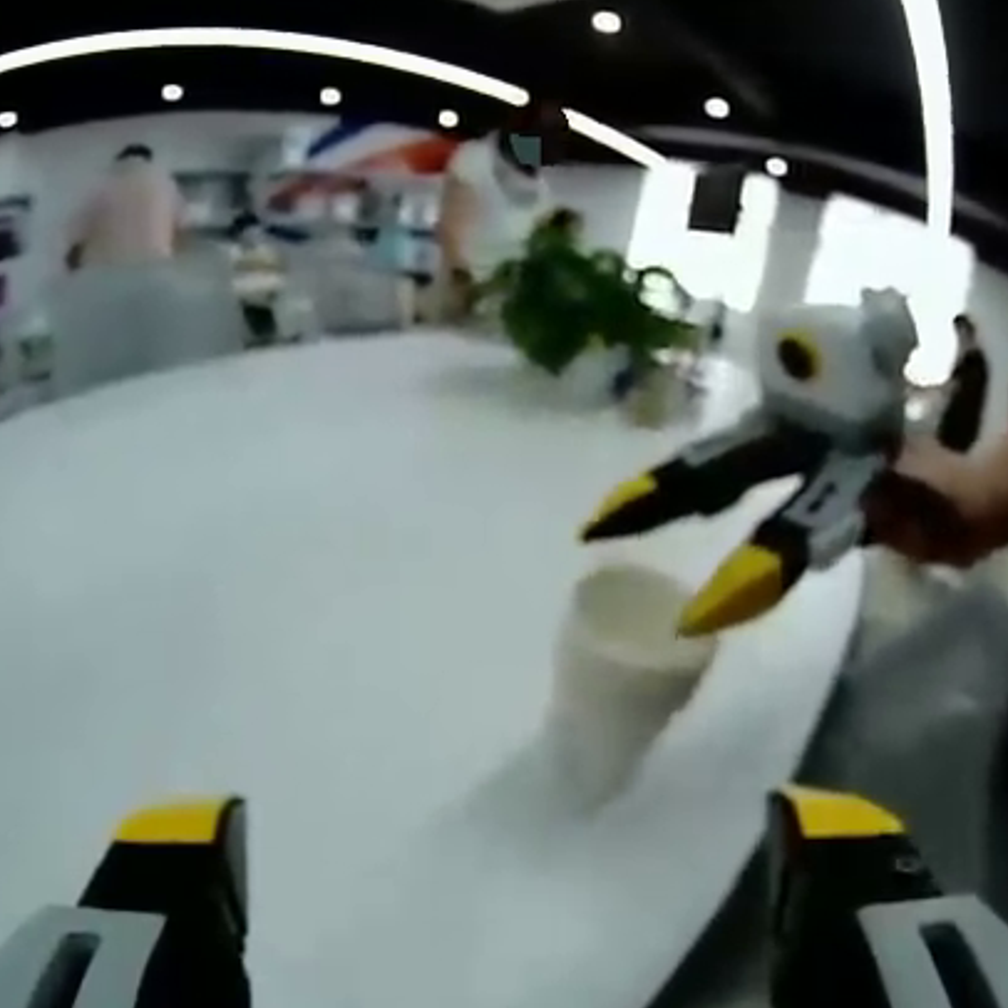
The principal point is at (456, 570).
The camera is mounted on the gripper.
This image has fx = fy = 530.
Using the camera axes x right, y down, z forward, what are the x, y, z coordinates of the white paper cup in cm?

(5.3, 3.7, 21.1)

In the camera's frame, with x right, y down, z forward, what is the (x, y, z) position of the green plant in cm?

(10.9, -42.9, 73.4)

